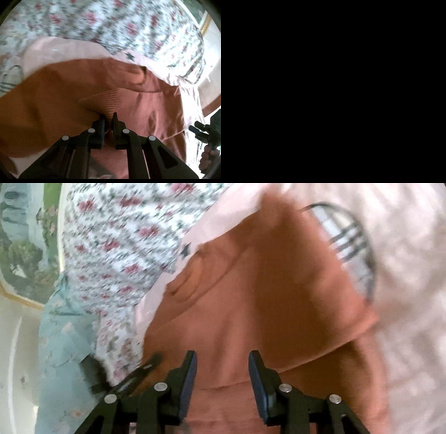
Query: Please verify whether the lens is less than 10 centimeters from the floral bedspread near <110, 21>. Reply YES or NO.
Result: NO
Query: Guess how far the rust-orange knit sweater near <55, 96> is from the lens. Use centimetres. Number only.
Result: 14.2
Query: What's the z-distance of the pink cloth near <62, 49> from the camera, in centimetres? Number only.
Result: 21.1
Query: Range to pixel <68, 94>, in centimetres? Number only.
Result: 15.4
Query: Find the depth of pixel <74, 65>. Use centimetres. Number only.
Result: 18.7
